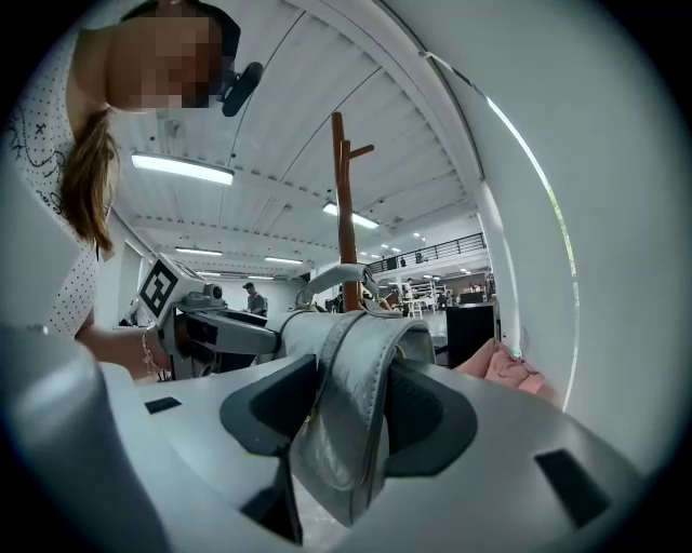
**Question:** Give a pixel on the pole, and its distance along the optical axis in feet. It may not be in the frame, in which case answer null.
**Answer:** (x=347, y=215), 1.0 ft

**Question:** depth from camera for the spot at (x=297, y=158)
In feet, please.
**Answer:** 5.8 ft

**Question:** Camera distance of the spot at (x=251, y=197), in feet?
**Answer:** 7.6 ft

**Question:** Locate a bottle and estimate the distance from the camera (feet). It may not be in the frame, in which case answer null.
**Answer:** null

